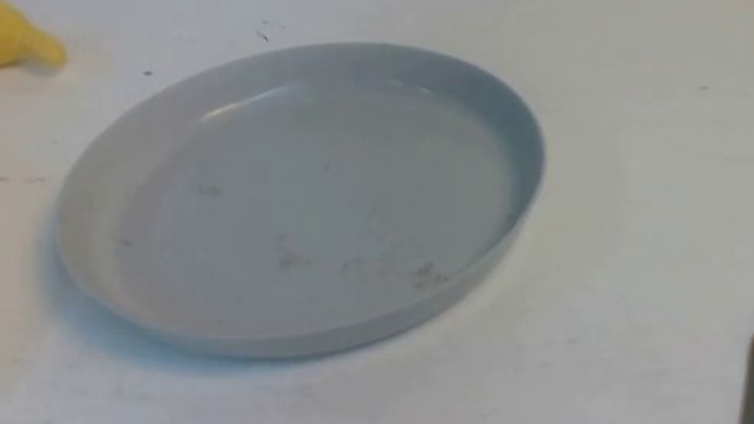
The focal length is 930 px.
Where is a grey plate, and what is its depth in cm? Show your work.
Location: (304, 200)
Edge pixels: (60, 200), (532, 200)
Apparent span = 532 − 60 = 472 px
True span ≈ 19.0 cm
Depth = focal length × true span / apparent span = 930 × 19.0 / 472 = 37.4 cm
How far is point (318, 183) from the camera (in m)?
0.398
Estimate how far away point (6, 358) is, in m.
0.340
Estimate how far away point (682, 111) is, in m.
0.418
